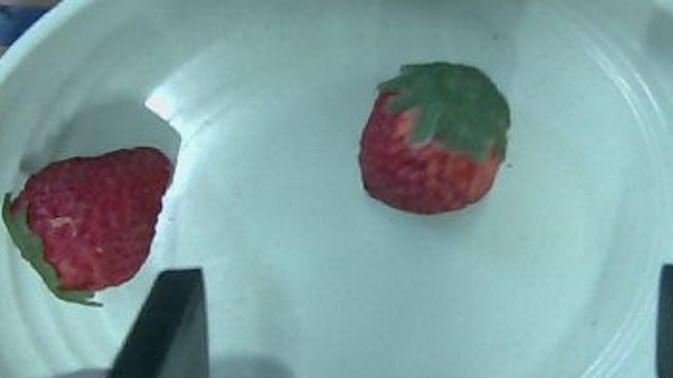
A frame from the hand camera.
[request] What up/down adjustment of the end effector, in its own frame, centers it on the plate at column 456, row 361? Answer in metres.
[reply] 0.052 metres down.
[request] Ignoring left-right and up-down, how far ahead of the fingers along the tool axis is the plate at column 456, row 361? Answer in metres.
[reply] 0.072 metres.
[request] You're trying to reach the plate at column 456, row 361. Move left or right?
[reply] Right.
